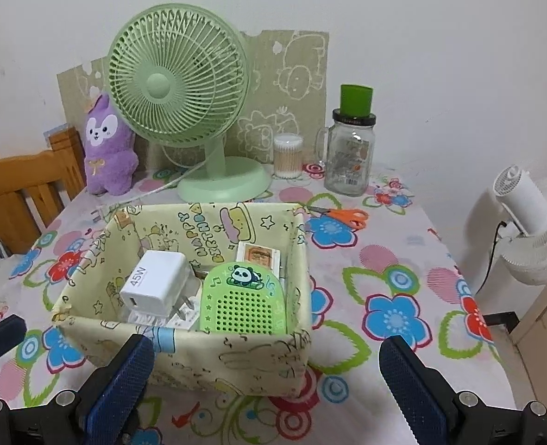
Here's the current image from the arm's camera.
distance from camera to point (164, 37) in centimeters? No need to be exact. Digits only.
28
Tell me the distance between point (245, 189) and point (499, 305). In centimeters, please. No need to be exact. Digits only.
121
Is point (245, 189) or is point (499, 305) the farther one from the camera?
point (499, 305)
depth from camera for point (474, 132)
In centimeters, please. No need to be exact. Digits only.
54
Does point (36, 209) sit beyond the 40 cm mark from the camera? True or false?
True
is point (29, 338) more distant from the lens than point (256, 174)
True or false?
False
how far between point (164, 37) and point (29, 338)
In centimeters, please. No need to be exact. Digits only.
41
